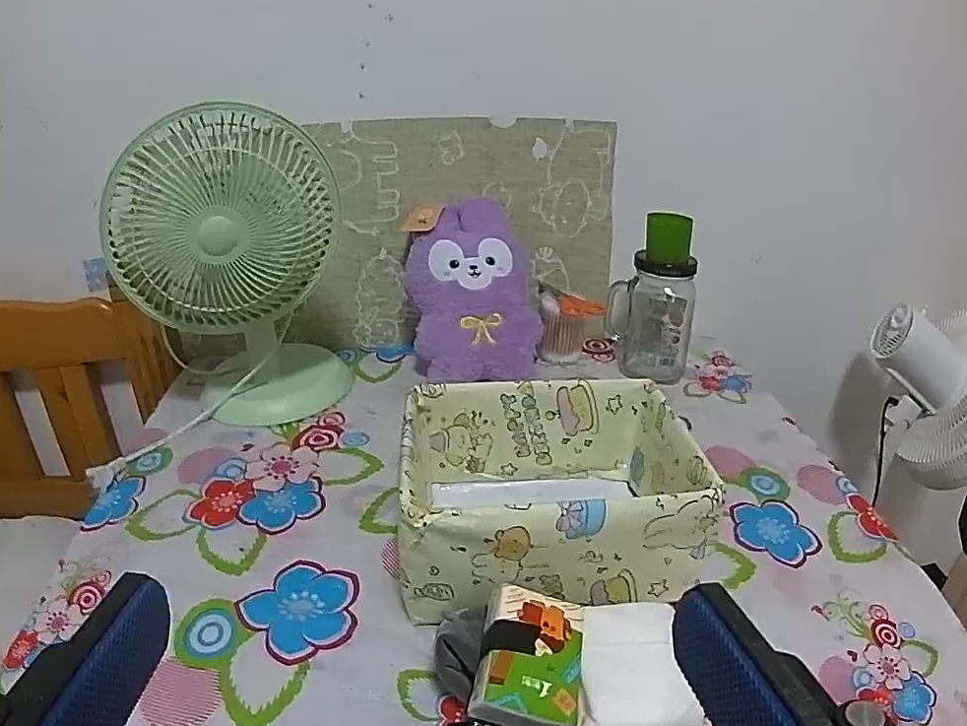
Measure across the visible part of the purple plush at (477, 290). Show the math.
True span: about 12.9 cm
Edges: (413, 301), (528, 283)
Span in the image = sqrt((528 - 413)^2 + (301 - 283)^2) = 116 px
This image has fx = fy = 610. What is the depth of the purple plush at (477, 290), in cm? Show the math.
Depth = focal length * true span / span in the image = 610 * 12.9 / 116 = 67.8 cm
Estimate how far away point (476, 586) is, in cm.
34.9
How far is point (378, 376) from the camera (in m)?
0.71
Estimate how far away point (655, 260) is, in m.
0.61
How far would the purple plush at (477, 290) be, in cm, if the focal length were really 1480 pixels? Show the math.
Depth = focal length * true span / span in the image = 1480 * 12.9 / 116 = 164.6 cm
